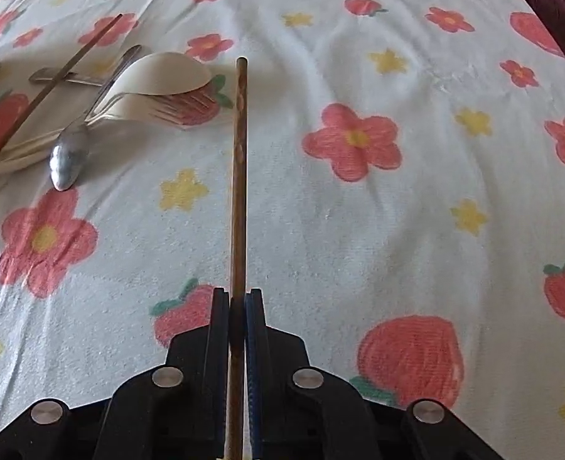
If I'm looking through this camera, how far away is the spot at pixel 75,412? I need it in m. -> 0.068
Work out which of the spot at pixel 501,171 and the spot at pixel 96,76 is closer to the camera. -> spot at pixel 501,171
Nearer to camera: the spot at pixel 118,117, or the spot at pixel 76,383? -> spot at pixel 76,383
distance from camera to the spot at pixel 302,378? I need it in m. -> 0.082
